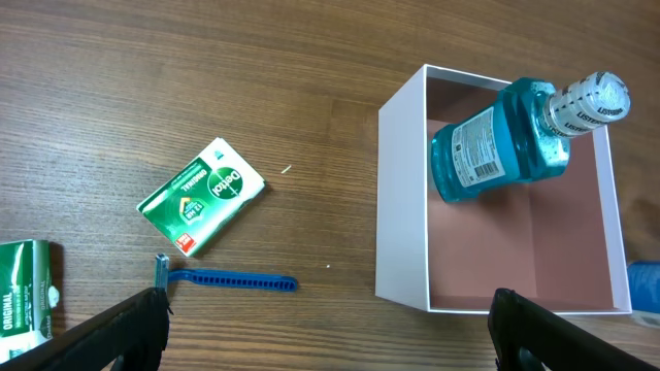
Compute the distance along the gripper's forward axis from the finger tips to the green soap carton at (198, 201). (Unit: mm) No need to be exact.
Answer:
162 millimetres.
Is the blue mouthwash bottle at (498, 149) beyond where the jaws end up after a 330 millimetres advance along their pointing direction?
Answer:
No.
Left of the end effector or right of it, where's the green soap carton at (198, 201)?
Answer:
Left.
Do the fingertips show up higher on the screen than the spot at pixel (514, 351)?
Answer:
Yes.
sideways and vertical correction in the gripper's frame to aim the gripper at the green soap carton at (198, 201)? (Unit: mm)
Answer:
104 millimetres to the left; 55 millimetres down.
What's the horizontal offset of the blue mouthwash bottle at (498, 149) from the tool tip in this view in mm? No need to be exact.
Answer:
132 millimetres to the right.
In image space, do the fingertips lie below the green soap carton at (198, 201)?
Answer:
Yes.
